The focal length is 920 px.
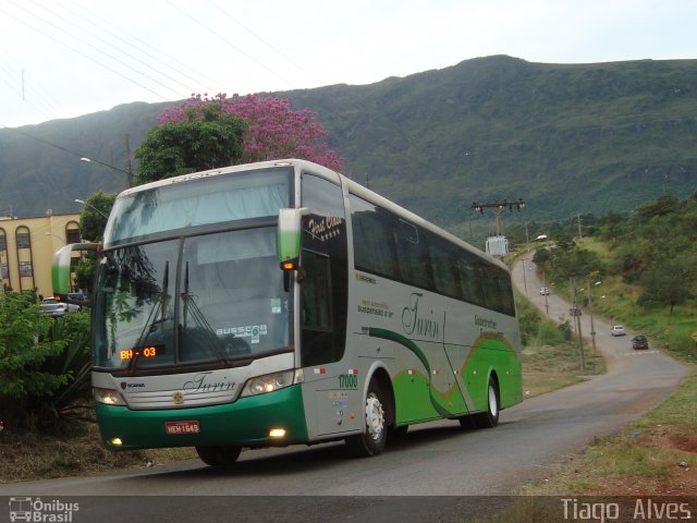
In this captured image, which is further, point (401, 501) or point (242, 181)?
point (242, 181)

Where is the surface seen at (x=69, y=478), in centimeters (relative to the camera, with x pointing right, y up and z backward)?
(-340, -264, -1121)

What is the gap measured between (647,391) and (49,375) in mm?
27742

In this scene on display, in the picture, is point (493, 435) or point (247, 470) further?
point (493, 435)

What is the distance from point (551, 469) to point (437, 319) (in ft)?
19.6

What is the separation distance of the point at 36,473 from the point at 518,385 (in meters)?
13.6

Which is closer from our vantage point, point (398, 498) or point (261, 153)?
point (398, 498)

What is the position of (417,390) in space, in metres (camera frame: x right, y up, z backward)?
(1.02, -1.90, -13.54)

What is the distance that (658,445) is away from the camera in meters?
10.7

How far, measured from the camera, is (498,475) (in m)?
8.96

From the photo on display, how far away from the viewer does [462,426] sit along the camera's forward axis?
19.4 m

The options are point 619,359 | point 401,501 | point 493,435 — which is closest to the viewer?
point 401,501

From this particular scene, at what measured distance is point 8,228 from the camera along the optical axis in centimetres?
7962

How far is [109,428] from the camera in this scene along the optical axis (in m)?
10.1

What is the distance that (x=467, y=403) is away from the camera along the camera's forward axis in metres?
16.8

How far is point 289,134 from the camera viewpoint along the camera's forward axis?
3053cm

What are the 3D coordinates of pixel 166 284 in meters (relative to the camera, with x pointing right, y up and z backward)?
(-1.98, -0.25, -9.98)

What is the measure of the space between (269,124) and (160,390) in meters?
21.5

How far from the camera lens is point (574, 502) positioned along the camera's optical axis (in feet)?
22.4

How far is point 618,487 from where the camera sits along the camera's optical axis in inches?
300

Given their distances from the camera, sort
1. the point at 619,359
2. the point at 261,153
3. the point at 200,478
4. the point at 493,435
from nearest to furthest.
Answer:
the point at 200,478 → the point at 493,435 → the point at 261,153 → the point at 619,359

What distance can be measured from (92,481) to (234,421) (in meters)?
2.28

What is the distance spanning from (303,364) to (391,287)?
327cm
